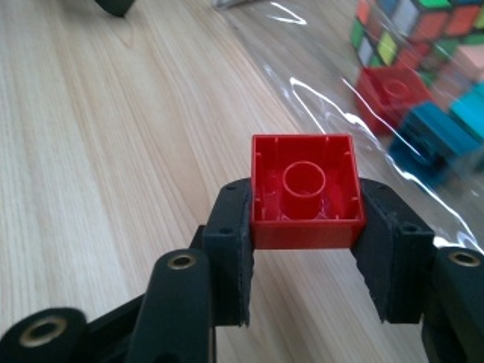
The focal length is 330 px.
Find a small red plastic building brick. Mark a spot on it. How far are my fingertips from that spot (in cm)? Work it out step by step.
Where the fingertips would meet: at (302, 200), depth: about 11.2 cm
Small red plastic building brick: at (315, 229), depth: about 8.1 cm
Ahead = object depth - fingertip depth = 8.1 - 11.2 = -3.1 cm
Right of the fingertips: about 0.1 cm
Down from the fingertips: about 0.5 cm
Straight-line distance = sqrt(ahead^2 + right^2 + down^2) = sqrt((-3.1)^2 + 0.1^2 + 0.5^2) = 3.1 cm
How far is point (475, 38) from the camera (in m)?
0.178
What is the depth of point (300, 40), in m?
0.226
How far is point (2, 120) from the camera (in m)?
0.174
